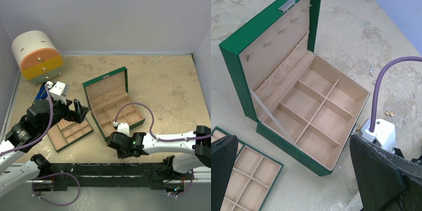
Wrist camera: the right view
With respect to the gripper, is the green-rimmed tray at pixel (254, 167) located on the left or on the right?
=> left
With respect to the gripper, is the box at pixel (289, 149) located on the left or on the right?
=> left
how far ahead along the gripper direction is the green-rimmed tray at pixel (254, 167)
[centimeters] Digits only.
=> 9
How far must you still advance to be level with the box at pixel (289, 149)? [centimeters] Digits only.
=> 11
